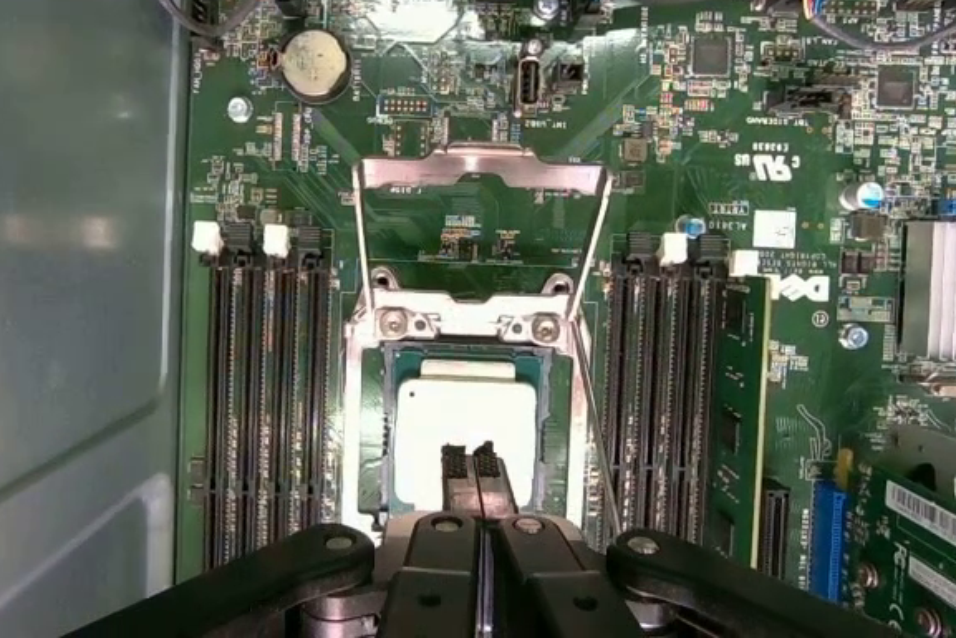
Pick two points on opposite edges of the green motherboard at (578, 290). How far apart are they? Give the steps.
Real span ≈ 22.9 cm
Edges: (186, 268), (904, 309)
Span in pixels = √((904 − 186)² + (309 − 268)²) = 719 px
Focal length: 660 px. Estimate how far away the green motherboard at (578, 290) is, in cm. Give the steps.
Distance from the camera = focal length × real span ÷ span in pixels = 660 × 22.9 ÷ 719 = 21.0 cm
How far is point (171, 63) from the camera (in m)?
0.201
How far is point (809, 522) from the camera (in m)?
0.210
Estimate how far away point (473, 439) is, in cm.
19.6
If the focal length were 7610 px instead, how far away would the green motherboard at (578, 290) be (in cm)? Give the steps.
Distance from the camera = focal length × real span ÷ span in pixels = 7610 × 22.9 ÷ 719 = 242.4 cm
